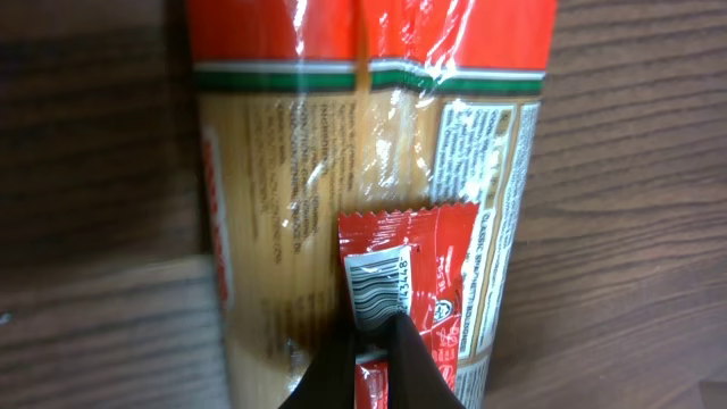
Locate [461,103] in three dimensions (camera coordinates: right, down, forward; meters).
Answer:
(0.020, -0.021, 0.078)

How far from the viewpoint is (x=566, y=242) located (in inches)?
6.32

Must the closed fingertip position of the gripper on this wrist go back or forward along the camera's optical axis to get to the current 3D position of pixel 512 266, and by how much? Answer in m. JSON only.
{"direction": "forward", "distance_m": 0.057}

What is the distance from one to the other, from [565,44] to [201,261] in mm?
136

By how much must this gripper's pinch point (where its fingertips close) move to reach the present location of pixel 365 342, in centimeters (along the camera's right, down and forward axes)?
(0.1, -0.2, -1.1)

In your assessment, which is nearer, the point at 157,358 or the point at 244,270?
the point at 244,270

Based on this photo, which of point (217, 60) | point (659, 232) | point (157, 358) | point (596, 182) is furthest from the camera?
point (659, 232)

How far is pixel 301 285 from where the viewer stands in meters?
0.081

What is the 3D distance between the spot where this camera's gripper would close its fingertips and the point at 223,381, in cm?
5.3

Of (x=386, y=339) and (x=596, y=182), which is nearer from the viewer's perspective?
(x=386, y=339)

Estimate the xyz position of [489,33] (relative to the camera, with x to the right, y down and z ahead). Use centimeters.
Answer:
(2.5, -3.5, 7.5)

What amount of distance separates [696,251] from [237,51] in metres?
0.266

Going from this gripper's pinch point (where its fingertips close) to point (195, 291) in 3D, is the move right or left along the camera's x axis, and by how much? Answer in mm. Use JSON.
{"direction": "left", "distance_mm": 46}

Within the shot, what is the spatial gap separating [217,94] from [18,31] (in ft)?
0.140

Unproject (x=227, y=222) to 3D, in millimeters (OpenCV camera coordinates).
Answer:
(-30, 3, 80)

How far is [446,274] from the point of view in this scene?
88 millimetres

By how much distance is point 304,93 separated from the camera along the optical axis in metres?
0.068

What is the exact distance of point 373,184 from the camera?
77 millimetres

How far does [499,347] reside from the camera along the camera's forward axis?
166 mm

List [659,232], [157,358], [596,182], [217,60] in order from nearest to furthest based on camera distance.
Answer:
[217,60], [157,358], [596,182], [659,232]

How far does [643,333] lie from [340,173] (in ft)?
0.782

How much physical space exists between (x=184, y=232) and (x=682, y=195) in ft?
0.746

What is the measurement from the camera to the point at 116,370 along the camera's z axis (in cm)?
10.1

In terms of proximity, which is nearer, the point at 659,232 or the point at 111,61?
the point at 111,61

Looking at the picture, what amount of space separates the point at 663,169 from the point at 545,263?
76 millimetres

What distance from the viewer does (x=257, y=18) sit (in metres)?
0.063

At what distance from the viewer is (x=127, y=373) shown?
10.3 cm
